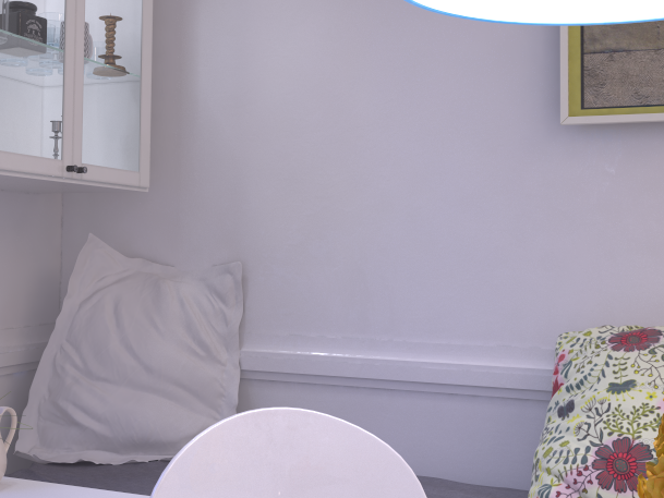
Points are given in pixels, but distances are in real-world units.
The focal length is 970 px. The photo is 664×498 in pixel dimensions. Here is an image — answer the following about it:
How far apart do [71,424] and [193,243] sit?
0.63m

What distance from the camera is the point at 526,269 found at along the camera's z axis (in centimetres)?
258

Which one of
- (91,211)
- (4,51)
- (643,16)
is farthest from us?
(91,211)

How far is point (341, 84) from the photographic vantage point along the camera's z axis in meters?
2.74

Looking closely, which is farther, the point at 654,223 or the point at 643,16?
the point at 654,223

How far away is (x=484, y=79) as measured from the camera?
8.58 feet

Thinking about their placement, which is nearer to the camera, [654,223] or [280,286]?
[654,223]

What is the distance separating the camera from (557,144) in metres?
2.56

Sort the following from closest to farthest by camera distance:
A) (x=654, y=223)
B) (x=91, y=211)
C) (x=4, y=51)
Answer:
1. (x=4, y=51)
2. (x=654, y=223)
3. (x=91, y=211)

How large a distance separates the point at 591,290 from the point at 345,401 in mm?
728

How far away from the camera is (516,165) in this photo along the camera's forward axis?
2.59m

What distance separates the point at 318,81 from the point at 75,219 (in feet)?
2.98

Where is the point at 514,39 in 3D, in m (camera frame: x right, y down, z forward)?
(0.48, -0.56, 2.59)

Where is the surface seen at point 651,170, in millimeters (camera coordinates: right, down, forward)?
(791, -198, 2485)

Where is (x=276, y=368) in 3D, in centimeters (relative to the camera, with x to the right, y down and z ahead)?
(-16, 34, 278)

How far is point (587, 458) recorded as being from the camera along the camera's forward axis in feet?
6.84

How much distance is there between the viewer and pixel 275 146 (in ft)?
9.21

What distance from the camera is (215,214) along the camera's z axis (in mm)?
2870

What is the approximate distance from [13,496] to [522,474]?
137 centimetres

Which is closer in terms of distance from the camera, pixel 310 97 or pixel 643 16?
pixel 643 16

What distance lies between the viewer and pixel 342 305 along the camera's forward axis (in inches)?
108

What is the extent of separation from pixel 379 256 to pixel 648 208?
698 millimetres

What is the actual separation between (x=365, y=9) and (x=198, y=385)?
45.9 inches
